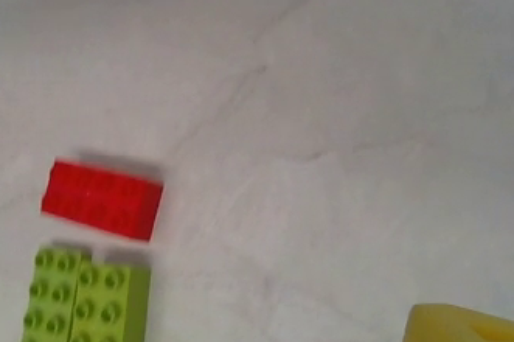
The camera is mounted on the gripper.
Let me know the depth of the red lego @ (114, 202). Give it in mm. about 313 millimetres
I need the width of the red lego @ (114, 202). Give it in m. about 0.030 metres
